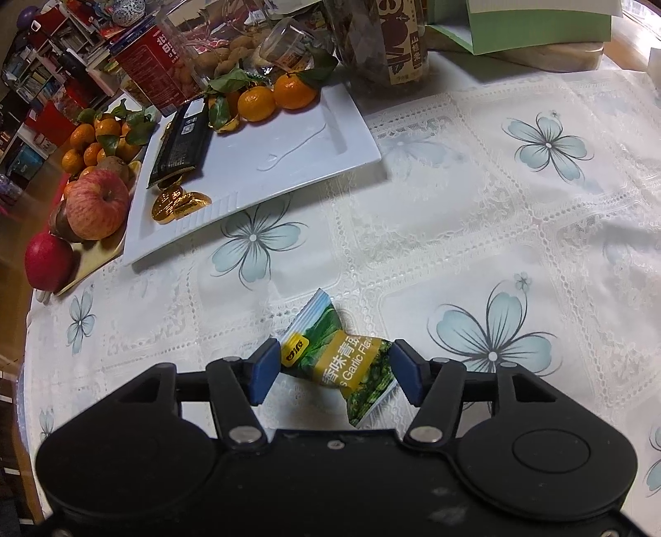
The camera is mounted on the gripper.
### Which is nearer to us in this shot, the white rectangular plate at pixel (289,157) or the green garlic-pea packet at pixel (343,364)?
green garlic-pea packet

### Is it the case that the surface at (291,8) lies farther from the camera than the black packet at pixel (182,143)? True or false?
false

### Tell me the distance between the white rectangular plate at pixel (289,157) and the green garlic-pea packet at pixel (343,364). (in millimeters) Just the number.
185

